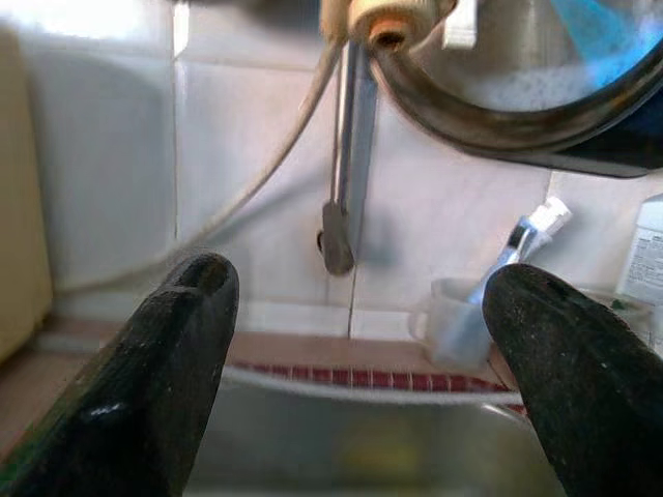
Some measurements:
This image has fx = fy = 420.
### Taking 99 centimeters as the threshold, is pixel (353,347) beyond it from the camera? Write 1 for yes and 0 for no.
0

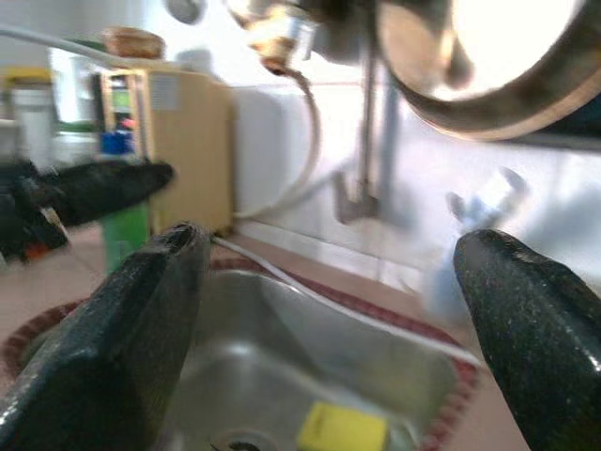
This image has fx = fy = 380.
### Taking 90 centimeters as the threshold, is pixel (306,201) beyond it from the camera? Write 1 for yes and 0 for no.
0

